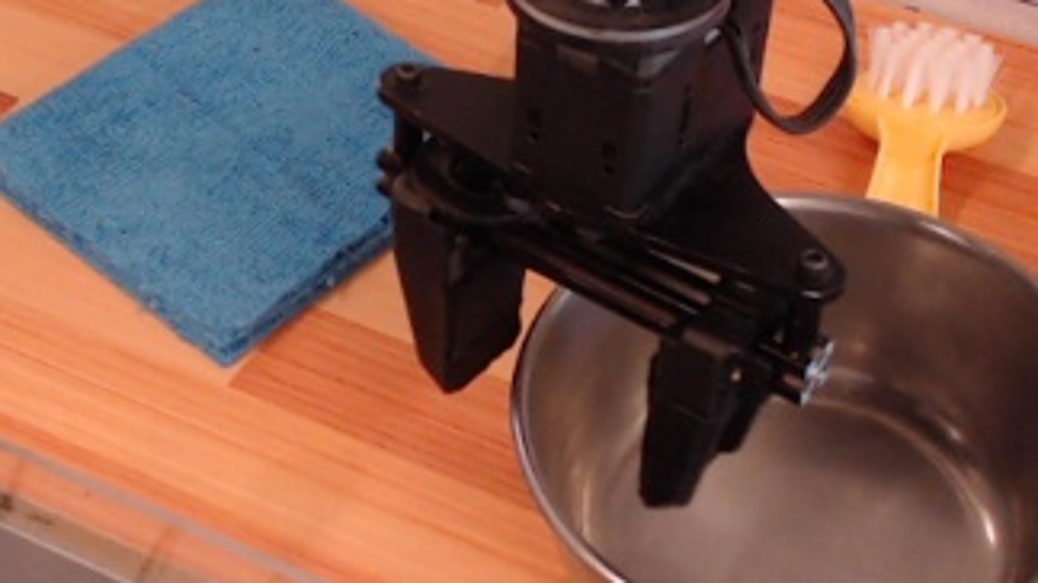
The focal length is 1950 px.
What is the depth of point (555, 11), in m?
0.32
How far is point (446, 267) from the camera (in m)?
0.39
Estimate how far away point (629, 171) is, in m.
0.34
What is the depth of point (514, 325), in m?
0.42
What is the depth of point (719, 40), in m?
0.35
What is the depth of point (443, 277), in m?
0.39
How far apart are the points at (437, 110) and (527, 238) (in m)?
0.03
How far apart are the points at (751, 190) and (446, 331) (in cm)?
7.4
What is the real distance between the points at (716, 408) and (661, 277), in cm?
2.8
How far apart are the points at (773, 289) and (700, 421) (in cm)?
2.9
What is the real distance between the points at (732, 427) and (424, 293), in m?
0.07
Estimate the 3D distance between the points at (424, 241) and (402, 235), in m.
0.006
